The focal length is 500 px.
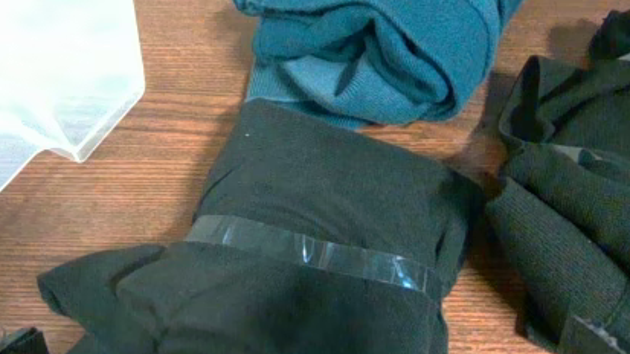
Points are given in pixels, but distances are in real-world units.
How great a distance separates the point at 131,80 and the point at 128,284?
0.135m

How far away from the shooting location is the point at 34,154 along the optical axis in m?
0.241

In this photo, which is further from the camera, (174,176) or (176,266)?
(174,176)

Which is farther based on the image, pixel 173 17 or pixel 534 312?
pixel 173 17

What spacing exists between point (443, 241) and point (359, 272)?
1.74 inches

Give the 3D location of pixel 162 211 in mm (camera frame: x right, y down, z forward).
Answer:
(-72, 16, 229)

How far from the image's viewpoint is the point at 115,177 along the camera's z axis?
0.782ft

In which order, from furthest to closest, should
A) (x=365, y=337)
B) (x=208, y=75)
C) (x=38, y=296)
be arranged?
1. (x=208, y=75)
2. (x=38, y=296)
3. (x=365, y=337)

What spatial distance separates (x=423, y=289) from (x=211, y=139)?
13.1cm

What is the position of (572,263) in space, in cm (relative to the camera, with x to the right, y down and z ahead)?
(9.4, 3.1, 18.6)

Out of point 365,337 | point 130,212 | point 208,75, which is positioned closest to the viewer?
point 365,337

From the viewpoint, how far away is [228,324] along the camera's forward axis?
17.1 centimetres

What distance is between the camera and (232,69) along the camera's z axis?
0.286 metres

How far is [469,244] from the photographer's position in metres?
0.224

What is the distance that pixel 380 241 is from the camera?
0.655 ft

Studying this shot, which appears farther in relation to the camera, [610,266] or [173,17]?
[173,17]

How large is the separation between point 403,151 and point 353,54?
55 millimetres

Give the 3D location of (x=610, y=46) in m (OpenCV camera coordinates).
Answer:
(0.159, -0.071, 0.275)

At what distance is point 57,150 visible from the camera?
0.806 feet

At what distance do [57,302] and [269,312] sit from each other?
0.291 feet

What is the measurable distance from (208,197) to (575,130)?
16.6 cm

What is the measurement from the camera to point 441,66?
231mm

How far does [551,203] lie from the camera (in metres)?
0.201
